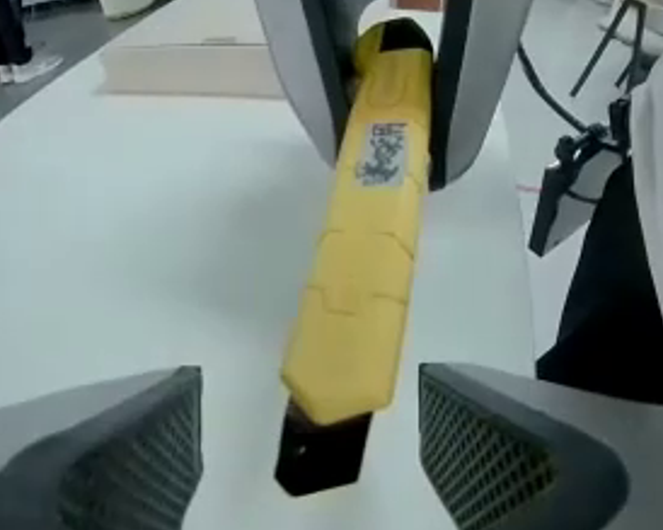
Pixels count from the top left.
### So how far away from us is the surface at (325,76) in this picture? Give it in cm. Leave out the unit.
12.1

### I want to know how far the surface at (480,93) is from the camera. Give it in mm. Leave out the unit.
117

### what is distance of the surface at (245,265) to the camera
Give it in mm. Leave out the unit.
229

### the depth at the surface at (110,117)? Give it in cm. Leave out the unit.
33.3

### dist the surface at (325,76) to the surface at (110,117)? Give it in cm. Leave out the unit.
33.3

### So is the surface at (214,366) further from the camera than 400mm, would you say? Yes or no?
no

